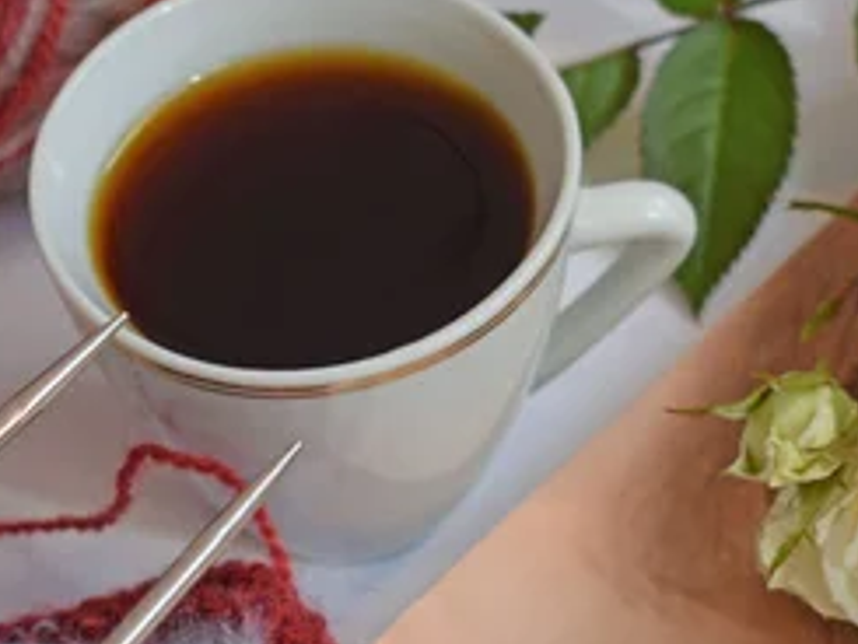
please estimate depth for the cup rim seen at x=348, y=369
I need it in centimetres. approximately 40.5 centimetres
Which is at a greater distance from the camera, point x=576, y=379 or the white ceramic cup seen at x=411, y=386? point x=576, y=379
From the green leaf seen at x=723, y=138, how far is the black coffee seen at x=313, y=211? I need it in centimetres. approximately 7.2 centimetres
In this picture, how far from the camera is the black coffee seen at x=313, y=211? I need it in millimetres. approximately 453 millimetres
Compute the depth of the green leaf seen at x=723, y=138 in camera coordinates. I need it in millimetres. approximately 474 millimetres
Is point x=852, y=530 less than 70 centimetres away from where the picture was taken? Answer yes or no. yes
